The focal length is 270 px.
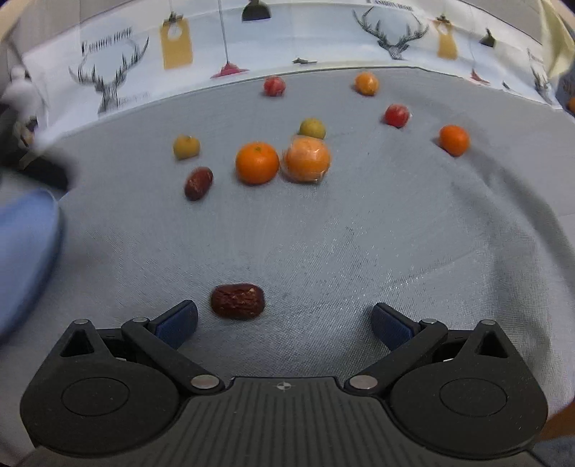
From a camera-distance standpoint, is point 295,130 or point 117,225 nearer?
point 117,225

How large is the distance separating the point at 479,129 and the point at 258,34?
1.412ft

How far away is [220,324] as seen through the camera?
14.1 cm

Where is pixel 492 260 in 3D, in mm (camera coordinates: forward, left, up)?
(150, -147, -14)

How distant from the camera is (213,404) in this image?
49 mm

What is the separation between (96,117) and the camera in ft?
1.265

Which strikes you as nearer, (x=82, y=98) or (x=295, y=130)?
(x=295, y=130)

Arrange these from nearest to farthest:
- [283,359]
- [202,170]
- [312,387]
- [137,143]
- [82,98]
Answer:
1. [312,387]
2. [283,359]
3. [202,170]
4. [137,143]
5. [82,98]

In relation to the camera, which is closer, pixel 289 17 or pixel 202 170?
pixel 202 170

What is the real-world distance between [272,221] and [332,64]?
395 mm

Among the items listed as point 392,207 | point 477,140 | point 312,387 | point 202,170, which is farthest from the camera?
point 477,140

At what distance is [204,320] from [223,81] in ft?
1.366

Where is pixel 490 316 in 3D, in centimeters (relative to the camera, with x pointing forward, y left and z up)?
(12.5, -12.6, -4.6)

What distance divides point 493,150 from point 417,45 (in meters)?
0.400

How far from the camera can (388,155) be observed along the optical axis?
9.23 inches

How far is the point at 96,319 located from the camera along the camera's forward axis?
141 millimetres

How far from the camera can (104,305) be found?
0.148m

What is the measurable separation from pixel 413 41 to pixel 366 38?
0.120 m

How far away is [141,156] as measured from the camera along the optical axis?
265 millimetres

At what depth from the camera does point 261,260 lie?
0.168m

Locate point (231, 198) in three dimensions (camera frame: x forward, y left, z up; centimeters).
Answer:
(20.7, 4.3, 3.3)

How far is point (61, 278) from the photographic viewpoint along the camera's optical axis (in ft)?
0.534

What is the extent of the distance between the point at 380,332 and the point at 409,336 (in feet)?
0.112
